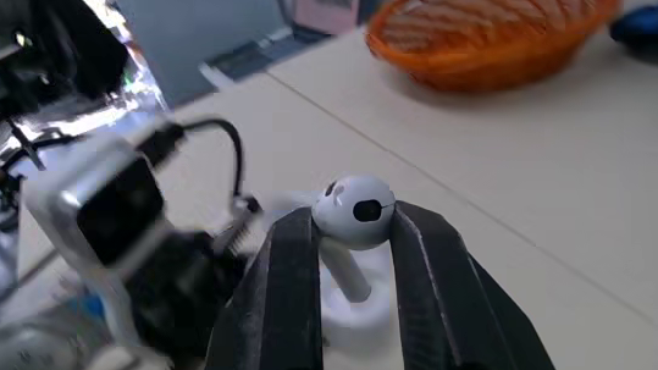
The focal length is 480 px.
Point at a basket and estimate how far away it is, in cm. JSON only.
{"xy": [502, 27], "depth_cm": 61.2}
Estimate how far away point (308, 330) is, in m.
0.063
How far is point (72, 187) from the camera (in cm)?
20.0
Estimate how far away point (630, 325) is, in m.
0.283
